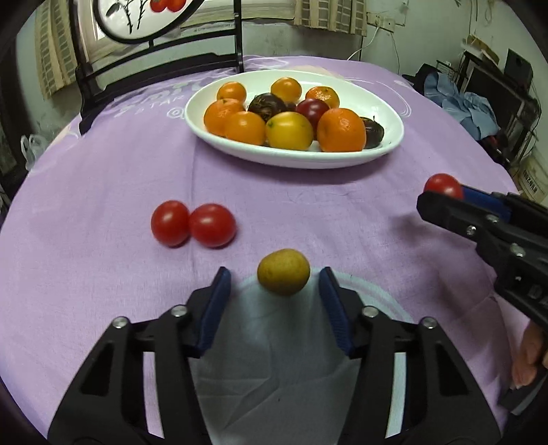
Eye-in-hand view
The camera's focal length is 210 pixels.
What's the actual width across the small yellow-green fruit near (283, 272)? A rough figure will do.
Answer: 3 centimeters wide.
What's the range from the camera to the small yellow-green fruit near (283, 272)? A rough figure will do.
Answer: Estimated at 11 centimeters.
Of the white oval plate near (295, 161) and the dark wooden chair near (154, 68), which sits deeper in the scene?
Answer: The dark wooden chair is further.
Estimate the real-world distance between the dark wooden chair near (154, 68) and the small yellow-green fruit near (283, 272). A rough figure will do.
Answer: I get 44 centimeters.
